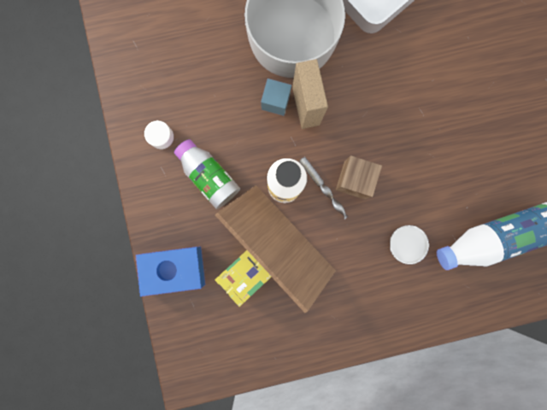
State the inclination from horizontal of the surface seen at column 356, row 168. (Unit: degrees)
0°.
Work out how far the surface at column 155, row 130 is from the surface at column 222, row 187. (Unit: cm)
13.2 cm.
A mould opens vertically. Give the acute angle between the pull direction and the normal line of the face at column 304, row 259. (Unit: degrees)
47°.
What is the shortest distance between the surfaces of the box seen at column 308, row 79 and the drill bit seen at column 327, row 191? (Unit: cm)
4.3 cm.
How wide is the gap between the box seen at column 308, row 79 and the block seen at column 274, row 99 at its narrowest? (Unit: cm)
0.5 cm.
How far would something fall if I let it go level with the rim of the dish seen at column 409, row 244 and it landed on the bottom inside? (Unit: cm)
0.7 cm.
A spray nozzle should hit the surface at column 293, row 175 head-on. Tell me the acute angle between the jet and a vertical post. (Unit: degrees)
0°.
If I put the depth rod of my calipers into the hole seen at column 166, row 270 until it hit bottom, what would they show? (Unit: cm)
1.6 cm.
